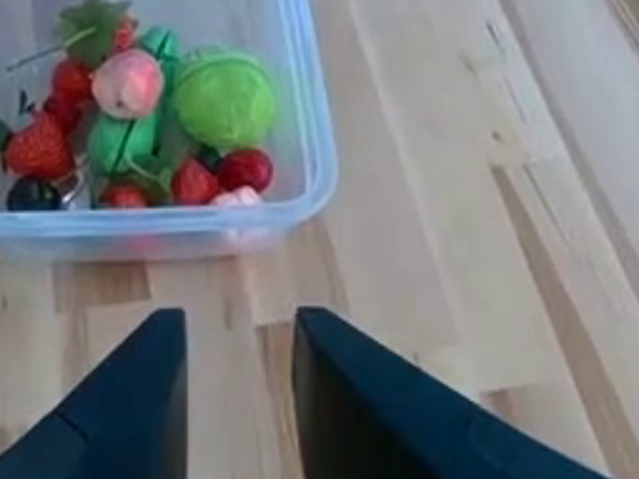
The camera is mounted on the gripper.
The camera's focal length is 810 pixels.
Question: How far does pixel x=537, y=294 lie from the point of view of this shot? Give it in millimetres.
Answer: 400

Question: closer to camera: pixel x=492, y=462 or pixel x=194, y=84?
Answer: pixel x=492, y=462

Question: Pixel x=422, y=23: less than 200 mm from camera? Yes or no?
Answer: No.

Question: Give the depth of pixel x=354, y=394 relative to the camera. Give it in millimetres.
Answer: 81

